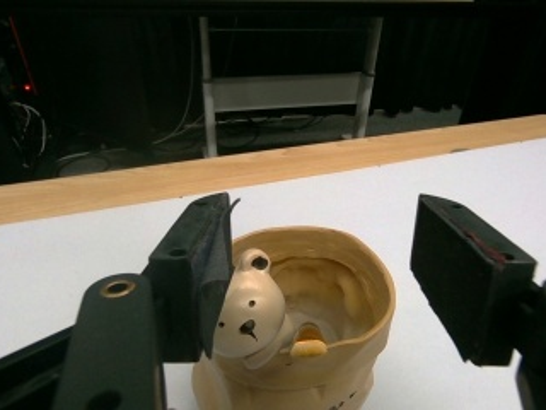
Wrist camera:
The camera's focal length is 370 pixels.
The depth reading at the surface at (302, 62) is 163 centimetres.
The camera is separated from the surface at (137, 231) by 29 centimetres.
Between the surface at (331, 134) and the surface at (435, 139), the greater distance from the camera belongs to the surface at (331, 134).
